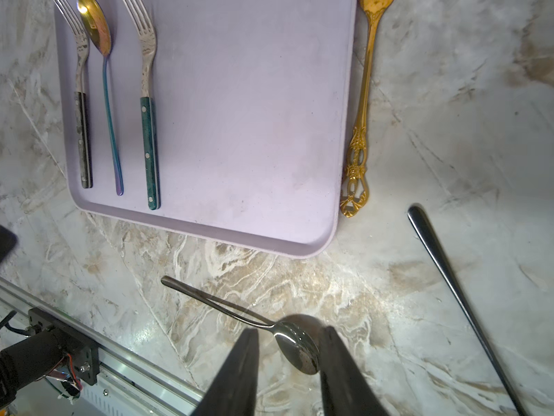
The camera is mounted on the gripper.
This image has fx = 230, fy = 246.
Tell me: the spot at pixel (458,157) or the spot at pixel (14,92), which is nearer the camera?
[A] the spot at pixel (14,92) [B] the spot at pixel (458,157)
[B] the spot at pixel (458,157)
Along the viewing direction, how far away is the spot at pixel (302,352)?
[A] 5.5 inches [B] 8.3 inches
[B] 8.3 inches
How far is the spot at pixel (284,194) from where the picture was taken?
[A] 8.2 inches [B] 4.5 inches [C] 1.4 inches [D] 2.5 inches
[A] 8.2 inches
